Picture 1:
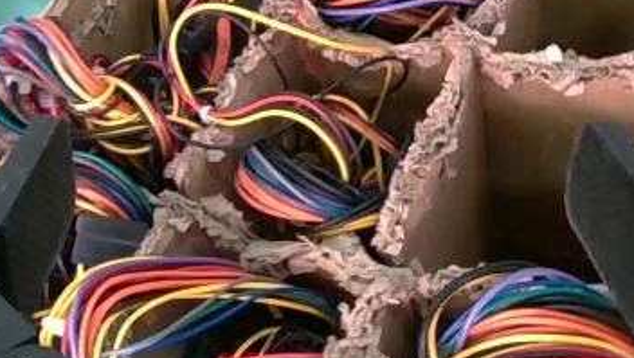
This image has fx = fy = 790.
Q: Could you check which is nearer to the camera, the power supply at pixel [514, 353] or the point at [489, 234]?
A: the power supply at pixel [514, 353]
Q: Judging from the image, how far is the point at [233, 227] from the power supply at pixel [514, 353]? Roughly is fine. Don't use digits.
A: four inches
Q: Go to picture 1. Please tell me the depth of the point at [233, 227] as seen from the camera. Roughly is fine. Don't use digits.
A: eleven inches
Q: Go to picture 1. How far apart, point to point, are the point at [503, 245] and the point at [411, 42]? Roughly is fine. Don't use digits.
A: five inches
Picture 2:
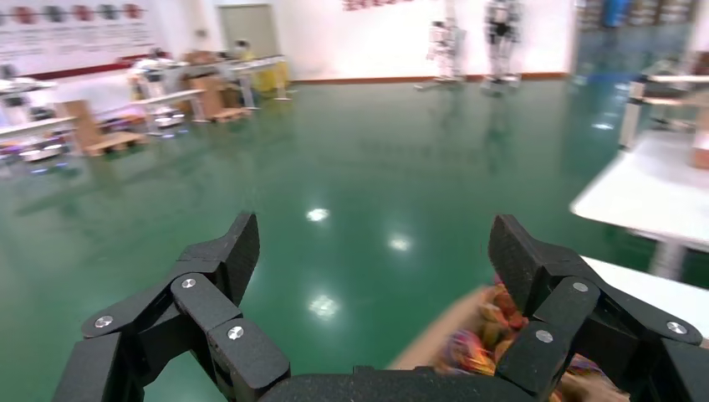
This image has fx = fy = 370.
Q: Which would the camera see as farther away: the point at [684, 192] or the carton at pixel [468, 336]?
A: the point at [684, 192]
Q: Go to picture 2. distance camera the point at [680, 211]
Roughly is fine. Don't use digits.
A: fifty inches
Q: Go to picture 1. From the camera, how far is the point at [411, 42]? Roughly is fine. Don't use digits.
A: eleven inches
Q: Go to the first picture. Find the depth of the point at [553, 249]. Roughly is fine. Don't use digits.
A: fifteen inches
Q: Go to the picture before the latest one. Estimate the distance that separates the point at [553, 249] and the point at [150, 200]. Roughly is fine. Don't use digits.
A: eight inches
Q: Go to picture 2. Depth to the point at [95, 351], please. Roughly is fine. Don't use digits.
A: three inches
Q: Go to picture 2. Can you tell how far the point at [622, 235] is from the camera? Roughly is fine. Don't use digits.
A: ninety-three inches
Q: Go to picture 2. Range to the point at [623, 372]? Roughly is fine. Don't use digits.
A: four inches
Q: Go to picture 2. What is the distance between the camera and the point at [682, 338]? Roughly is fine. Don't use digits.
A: three inches
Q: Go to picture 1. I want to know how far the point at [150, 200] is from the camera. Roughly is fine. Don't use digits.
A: eleven inches
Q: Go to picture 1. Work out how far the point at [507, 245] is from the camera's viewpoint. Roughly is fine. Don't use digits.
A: fifteen inches
